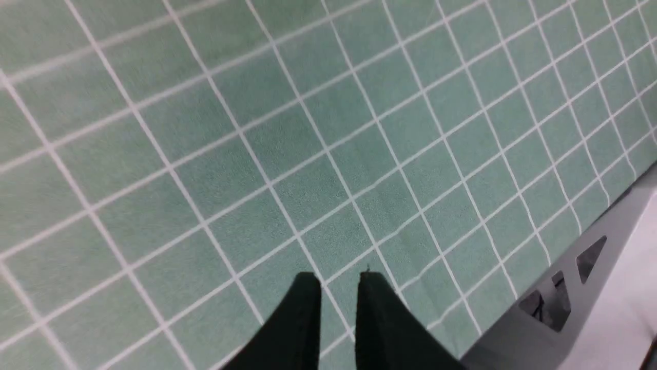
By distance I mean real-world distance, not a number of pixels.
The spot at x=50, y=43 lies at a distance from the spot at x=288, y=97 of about 136 millimetres.
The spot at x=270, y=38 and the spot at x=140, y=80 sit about 86 millimetres from each other.
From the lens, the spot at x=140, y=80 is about 268 millimetres away.
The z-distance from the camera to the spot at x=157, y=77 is 272 millimetres.
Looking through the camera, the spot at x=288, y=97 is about 306 millimetres away.
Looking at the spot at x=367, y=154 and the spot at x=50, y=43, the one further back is the spot at x=367, y=154.
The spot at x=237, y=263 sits 288 millimetres from the camera.
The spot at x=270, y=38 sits 302 millimetres from the camera.
